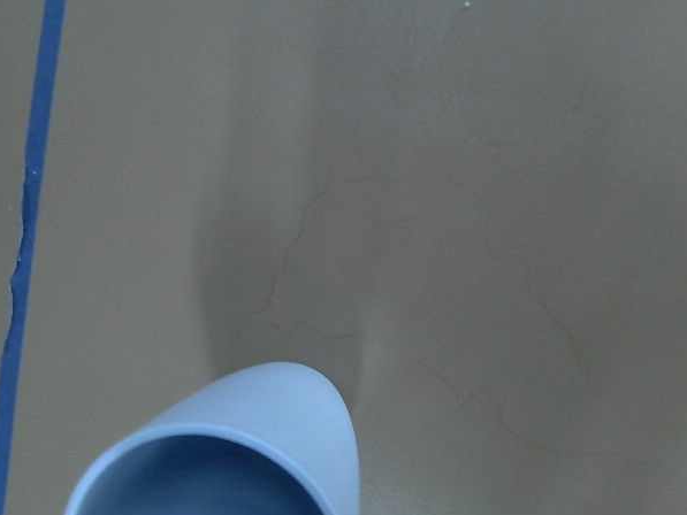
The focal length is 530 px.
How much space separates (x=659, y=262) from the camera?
0.22 meters

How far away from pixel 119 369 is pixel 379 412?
12.3 cm

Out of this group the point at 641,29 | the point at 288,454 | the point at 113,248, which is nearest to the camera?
the point at 288,454

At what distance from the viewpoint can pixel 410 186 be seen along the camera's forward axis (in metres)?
0.23

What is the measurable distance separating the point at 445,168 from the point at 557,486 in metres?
0.15

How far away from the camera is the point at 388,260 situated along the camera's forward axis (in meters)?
0.23

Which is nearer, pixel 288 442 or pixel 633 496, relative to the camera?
pixel 288 442

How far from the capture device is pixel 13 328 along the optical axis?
9.98 inches

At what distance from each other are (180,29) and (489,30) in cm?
13.3

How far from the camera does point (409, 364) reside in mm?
235

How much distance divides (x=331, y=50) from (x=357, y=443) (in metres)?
0.17

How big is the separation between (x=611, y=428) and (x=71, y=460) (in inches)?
9.81

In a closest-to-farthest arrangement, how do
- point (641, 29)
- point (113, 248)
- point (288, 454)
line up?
point (288, 454) < point (641, 29) < point (113, 248)

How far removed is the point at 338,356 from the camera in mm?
238

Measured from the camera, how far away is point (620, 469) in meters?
0.23

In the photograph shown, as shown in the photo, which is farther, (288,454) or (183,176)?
(183,176)

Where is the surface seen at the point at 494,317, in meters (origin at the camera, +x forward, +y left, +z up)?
(0.229, -0.065, -0.026)

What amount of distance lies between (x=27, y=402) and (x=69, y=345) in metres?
0.04

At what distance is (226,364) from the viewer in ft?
0.80

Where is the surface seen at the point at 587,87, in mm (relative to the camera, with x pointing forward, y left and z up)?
(216, -100, 70)

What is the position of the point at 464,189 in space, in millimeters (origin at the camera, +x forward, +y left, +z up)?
(225, -51, 29)

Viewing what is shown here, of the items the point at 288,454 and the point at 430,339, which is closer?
the point at 288,454

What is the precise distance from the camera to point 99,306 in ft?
0.81
